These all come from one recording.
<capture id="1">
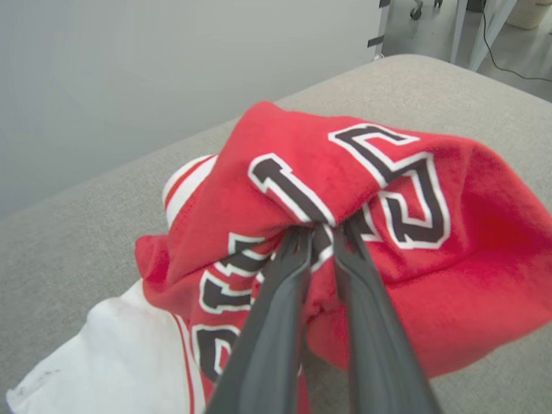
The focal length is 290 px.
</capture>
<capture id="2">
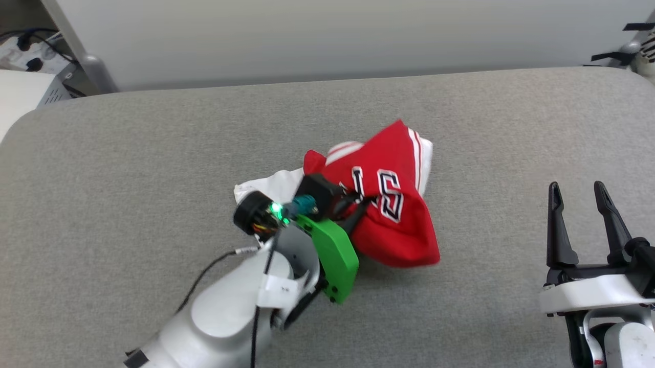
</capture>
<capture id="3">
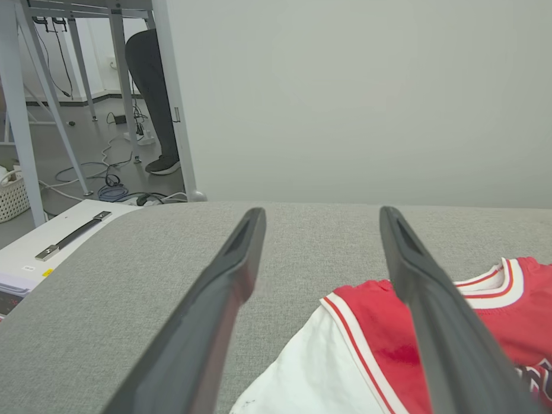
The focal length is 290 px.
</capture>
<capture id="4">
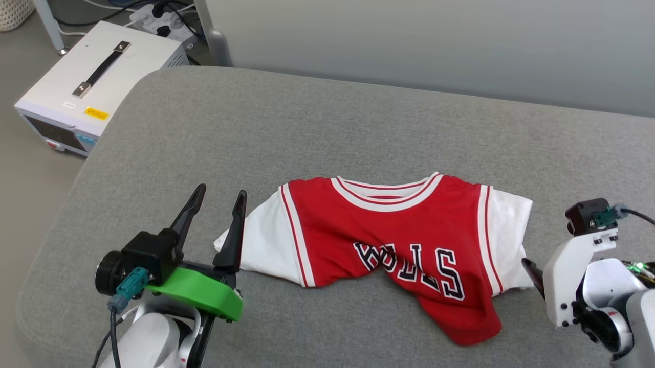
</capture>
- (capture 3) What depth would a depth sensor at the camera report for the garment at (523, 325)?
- 21.4 cm
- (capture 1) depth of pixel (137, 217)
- 28.3 cm
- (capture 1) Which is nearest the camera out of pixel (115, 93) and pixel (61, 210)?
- pixel (61, 210)
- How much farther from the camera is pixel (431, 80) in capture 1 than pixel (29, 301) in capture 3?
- 14.6 cm
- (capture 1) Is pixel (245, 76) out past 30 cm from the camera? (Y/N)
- Y
